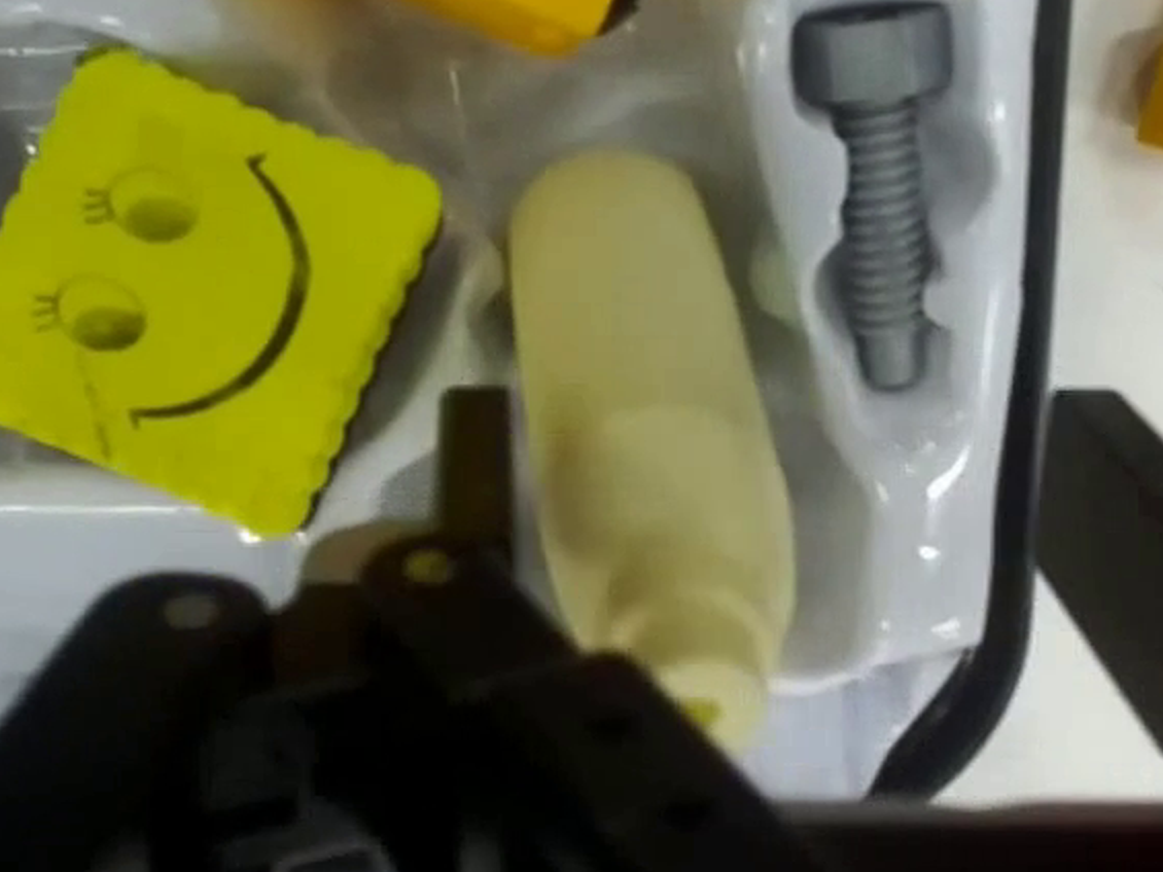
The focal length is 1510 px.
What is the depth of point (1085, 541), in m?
0.16
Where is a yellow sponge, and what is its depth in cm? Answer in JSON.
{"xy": [178, 309], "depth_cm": 18.7}
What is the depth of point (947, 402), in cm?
20.9
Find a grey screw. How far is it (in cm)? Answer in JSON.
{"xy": [873, 46], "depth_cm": 19.2}
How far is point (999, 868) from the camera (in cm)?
9.2
